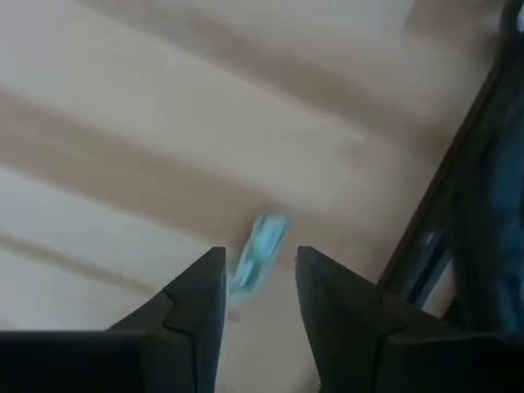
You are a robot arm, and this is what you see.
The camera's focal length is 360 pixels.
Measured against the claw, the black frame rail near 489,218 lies right.
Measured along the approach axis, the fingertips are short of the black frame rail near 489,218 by 6.7 cm.
